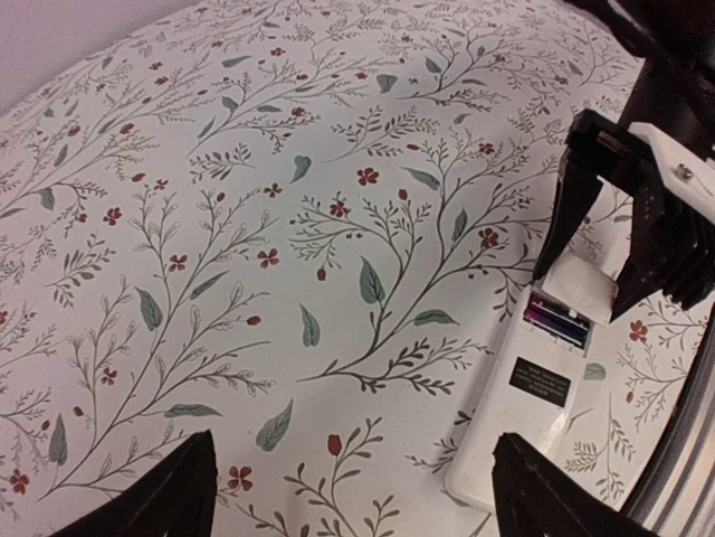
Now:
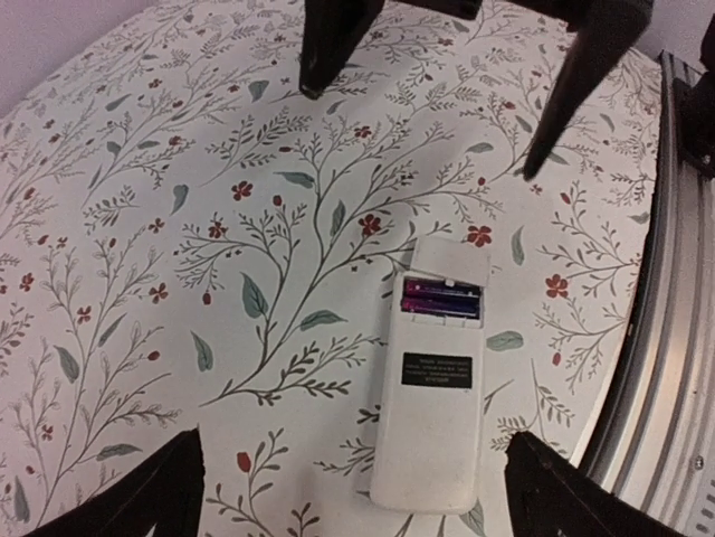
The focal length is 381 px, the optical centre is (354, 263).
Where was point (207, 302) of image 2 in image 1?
[321, 278]
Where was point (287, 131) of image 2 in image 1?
[415, 130]
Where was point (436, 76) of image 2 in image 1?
[553, 111]
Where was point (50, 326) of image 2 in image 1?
[135, 266]
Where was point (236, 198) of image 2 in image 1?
[361, 183]
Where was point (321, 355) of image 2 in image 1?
[430, 352]
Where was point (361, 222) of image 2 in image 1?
[481, 233]
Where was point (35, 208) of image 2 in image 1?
[132, 144]
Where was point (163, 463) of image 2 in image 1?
on the gripper
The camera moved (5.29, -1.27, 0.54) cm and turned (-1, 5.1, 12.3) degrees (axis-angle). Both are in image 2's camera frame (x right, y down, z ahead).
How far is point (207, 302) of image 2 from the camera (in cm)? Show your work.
In image 1: (321, 278)
Lens distortion: too large to triangulate
Estimated depth ≈ 22.3 cm
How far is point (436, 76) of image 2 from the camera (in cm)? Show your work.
In image 1: (553, 111)
Lens distortion: too large to triangulate
Estimated depth ≈ 32.7 cm
